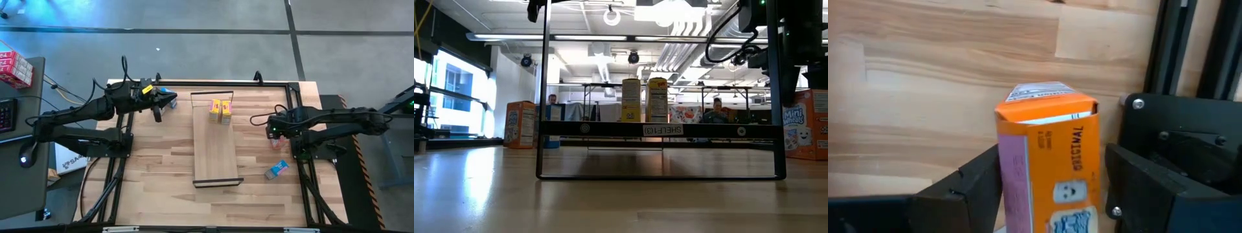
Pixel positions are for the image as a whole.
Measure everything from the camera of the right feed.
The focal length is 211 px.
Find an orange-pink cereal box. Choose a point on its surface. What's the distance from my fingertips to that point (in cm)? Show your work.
Where the fingertips would meet: pixel (1059, 152), depth ≈ 10.9 cm
Orange-pink cereal box: pixel (1049, 163), depth ≈ 7.8 cm
Forward = object depth - fingertip depth = 7.8 - 10.9 = -3.1 cm
Right of the fingertips ≈ -0.7 cm
Down from the fingertips ≈ -0.2 cm
Distance = sqrt(forward^2 + right^2 + down^2) = sqrt((-3.1)^2 + (-0.7)^2 + (-0.2)^2) = 3.2 cm
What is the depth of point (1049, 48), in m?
0.195
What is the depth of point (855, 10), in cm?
17.9
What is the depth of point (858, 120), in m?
0.200
